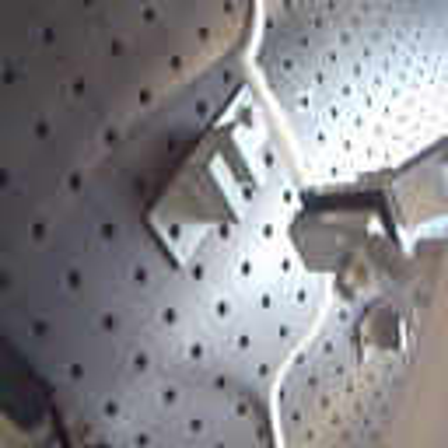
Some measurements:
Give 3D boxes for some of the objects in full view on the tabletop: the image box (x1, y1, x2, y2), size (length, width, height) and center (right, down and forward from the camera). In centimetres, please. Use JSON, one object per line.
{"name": "gray metal bracket", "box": [147, 88, 270, 266], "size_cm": [8.8, 3.1, 3.0], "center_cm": [0.1, -2.2, 19.7]}

